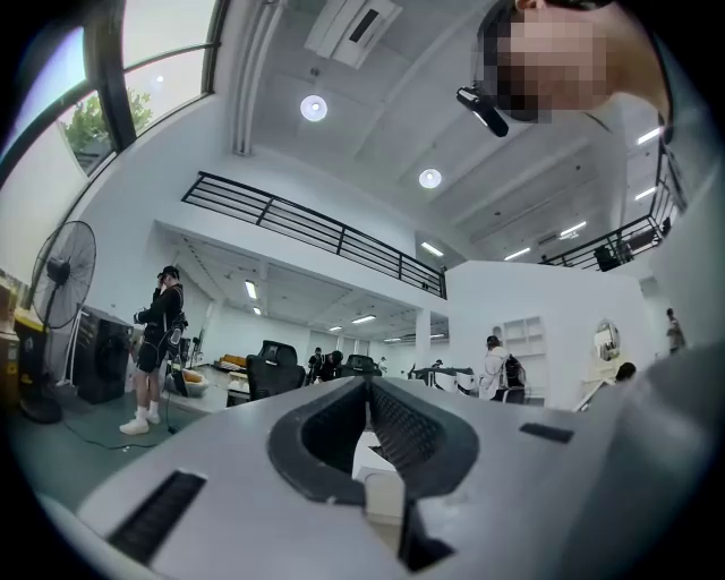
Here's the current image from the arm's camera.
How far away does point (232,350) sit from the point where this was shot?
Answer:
5.29 metres
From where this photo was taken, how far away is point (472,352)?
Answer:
3.15 metres
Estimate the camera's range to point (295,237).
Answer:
2.91 metres
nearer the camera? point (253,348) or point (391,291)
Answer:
point (391,291)
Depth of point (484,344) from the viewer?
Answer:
2.97 metres
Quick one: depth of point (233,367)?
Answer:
4.96 metres
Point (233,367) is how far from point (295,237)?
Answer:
5.47 metres
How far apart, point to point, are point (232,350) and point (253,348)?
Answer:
0.79 metres
